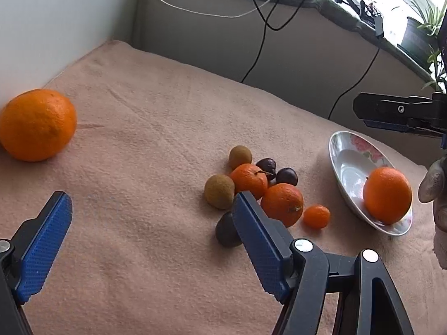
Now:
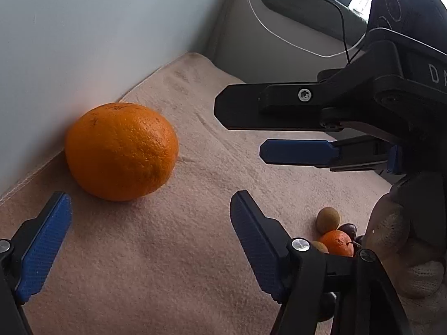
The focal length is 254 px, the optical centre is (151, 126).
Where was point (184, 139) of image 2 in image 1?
[95, 111]
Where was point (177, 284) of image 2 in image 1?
[85, 216]
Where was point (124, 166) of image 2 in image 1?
[30, 130]
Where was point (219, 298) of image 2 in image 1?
[123, 226]
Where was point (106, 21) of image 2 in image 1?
[7, 35]
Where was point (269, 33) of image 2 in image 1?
[186, 7]
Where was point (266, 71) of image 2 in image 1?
[190, 42]
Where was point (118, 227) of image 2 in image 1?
[39, 179]
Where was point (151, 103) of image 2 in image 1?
[68, 88]
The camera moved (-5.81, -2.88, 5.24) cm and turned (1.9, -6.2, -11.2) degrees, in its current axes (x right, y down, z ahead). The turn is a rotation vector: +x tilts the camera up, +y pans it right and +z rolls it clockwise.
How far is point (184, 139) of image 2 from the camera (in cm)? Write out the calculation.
Match in image 1: (95, 111)
Lens distortion: small
With the camera's turn undone = (95, 111) rotated by (-1.9, 6.2, 11.2) degrees = (126, 112)
Shift in x = 126 − 184 = -58 px
Pixels from centre = 126 − 151 = -25 px
Depth = (focal length × move right − pixels from centre × move ahead) / shift = (254 × (-5.81) − (-25) × 5.24) / (-58) = (-1475.74 − (-131)) / (-58) = -1344.74 / (-58) = 23.2 cm
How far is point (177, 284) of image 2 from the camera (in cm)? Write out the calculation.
Match in image 1: (85, 216)
Lens distortion: too large to triangulate
Depth ≈ 12.7 cm
